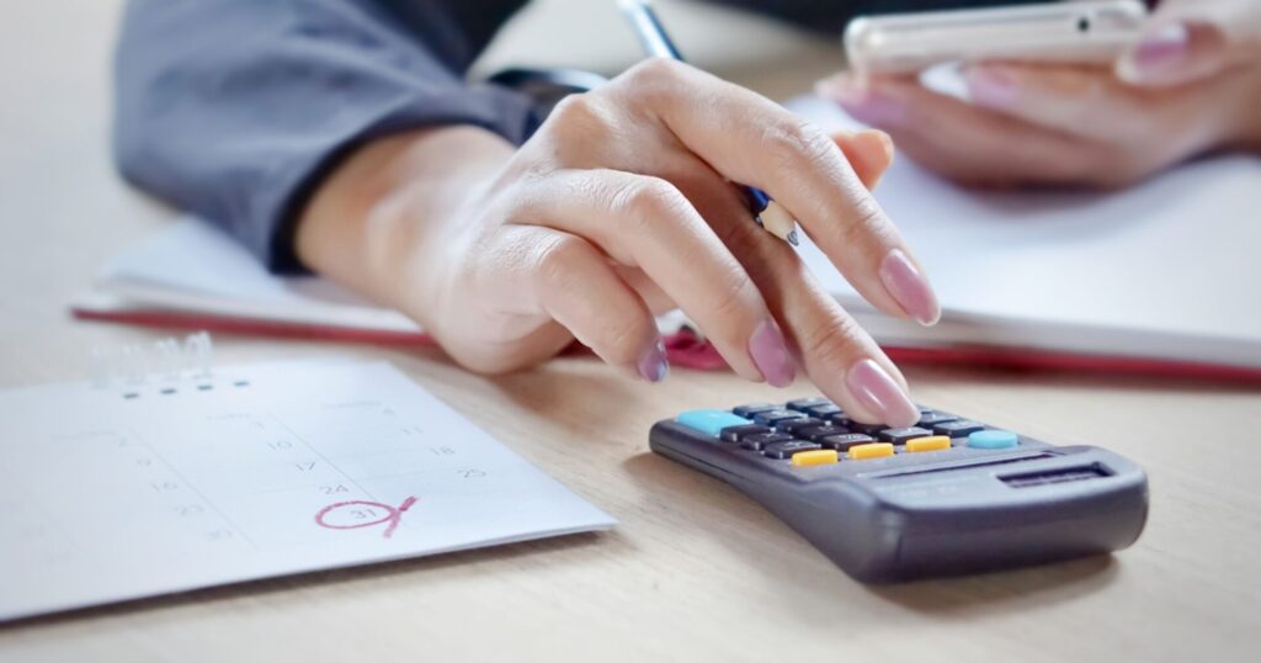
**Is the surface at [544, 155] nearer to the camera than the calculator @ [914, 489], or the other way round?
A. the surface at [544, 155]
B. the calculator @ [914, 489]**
B.

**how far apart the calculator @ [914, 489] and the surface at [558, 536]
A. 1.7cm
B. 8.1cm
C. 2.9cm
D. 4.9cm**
B.

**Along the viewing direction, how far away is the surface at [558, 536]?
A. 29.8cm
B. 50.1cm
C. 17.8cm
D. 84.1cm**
B.

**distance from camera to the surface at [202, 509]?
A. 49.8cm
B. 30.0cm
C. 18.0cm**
A.

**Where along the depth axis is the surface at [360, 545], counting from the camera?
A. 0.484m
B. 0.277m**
A.

